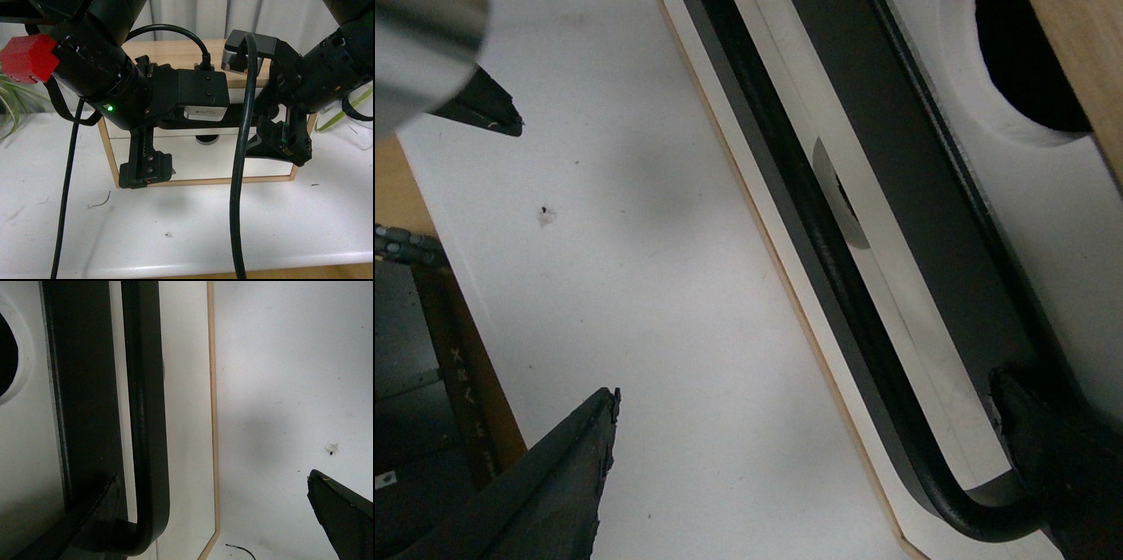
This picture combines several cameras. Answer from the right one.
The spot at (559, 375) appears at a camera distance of 9.5 inches.
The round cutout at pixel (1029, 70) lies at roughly 3.1 inches from the camera.
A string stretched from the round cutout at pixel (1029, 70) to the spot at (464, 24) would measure 3.8 inches.
